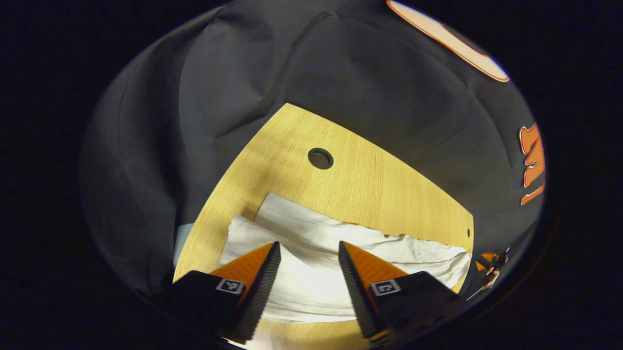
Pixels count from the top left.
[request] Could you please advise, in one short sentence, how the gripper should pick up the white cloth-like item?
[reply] Pinch a raised fold gently between the fingers and lift it slowly.
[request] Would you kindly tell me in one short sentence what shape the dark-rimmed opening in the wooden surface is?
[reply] The opening is round.
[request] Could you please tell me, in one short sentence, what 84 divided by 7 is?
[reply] 84 divided by 7 is 12.
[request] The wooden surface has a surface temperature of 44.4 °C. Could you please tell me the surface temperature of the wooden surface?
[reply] 44.4 °C
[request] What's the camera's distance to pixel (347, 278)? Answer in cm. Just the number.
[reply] 9.3
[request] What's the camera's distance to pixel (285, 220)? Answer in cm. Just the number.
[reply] 24.0
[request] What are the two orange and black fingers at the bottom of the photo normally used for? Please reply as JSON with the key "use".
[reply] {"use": "gripping and holding objects"}
